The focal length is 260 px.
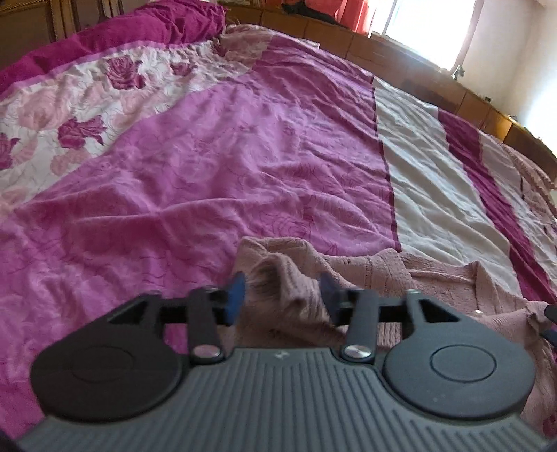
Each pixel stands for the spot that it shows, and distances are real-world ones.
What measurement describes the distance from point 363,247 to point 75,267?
0.305 meters

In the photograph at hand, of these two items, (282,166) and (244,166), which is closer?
(244,166)

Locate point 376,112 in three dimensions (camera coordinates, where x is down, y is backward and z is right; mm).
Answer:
(-291, -671, 273)

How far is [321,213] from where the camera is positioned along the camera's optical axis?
1.039ft

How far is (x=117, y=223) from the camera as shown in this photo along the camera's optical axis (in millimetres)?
208

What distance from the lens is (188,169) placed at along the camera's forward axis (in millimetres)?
309

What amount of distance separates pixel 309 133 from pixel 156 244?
36.3 cm

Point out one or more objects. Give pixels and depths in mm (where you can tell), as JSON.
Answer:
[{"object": "rose-patterned band", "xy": [70, 115]}, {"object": "small dusty-pink knitted garment", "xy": [435, 278], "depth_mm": 272}]

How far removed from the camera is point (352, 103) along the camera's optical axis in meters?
0.662

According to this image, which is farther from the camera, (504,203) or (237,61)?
(237,61)

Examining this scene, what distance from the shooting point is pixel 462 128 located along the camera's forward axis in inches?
30.94

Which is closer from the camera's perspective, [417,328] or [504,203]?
[417,328]

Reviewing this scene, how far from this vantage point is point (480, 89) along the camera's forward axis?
6.582 ft

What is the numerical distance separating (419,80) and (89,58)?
92.64 inches

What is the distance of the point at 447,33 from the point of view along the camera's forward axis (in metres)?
1.809

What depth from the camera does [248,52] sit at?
85.4 centimetres

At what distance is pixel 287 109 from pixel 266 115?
0.088 metres

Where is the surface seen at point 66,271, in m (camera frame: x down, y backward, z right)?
(0.052, -0.166, -0.191)
